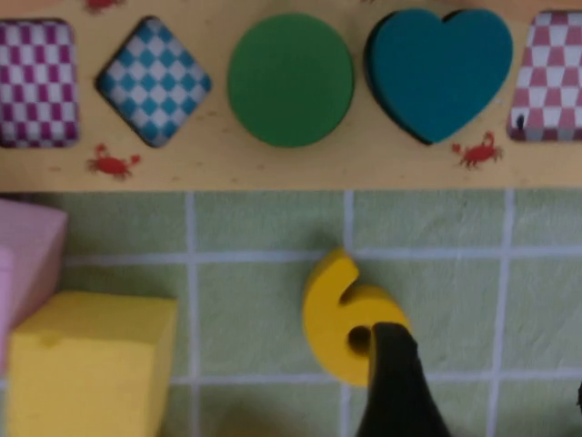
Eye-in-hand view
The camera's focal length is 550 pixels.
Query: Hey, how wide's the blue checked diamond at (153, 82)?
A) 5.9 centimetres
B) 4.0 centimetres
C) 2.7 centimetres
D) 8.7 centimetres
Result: C) 2.7 centimetres
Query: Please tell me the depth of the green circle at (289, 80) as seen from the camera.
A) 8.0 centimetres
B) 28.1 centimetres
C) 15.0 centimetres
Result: C) 15.0 centimetres
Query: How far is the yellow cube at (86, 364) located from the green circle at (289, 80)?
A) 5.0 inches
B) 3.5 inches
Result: B) 3.5 inches
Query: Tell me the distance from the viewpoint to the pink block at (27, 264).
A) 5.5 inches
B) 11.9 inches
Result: A) 5.5 inches
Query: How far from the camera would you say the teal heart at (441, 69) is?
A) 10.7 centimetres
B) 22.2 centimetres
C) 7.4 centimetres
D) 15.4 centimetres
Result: D) 15.4 centimetres
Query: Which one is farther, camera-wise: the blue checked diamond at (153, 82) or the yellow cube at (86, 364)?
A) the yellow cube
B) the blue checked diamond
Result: B) the blue checked diamond
